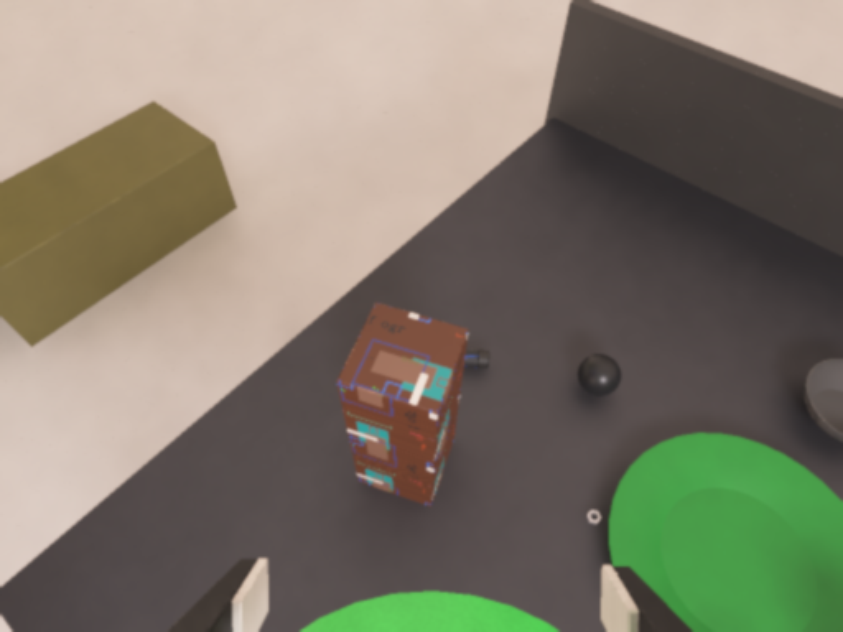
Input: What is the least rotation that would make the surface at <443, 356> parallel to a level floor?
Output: 0°
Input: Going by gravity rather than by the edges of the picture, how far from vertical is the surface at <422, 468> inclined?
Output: 0°
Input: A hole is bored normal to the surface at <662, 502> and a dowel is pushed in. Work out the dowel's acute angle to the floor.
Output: 70°
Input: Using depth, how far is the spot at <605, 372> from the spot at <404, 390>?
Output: 25 cm
